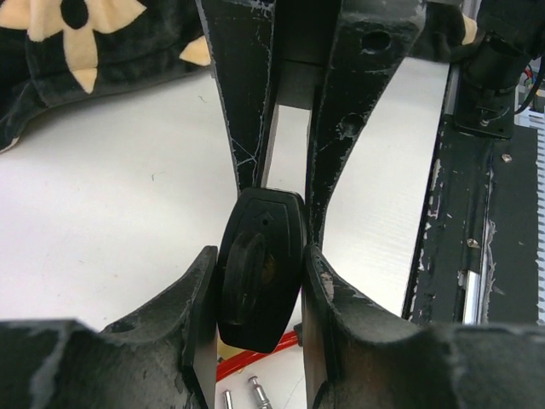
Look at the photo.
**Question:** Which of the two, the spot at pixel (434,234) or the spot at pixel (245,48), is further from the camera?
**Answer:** Farther: the spot at pixel (434,234)

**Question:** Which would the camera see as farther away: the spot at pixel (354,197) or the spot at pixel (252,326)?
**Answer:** The spot at pixel (354,197).

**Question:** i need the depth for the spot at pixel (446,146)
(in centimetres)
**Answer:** Estimated at 45.3 cm.

